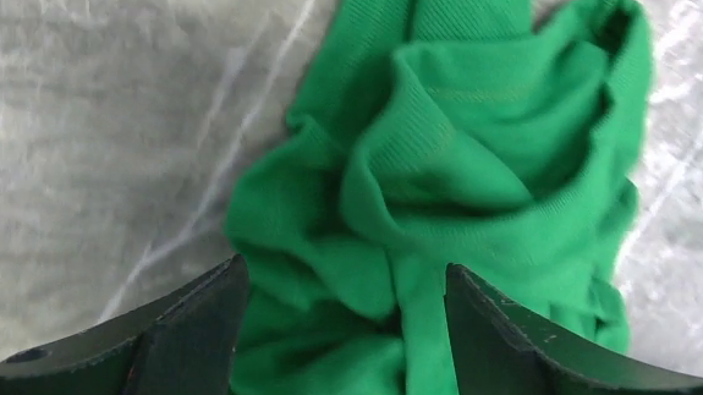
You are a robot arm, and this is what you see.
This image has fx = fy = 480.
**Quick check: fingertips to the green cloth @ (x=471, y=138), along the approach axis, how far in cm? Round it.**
6

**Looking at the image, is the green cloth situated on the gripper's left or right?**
right

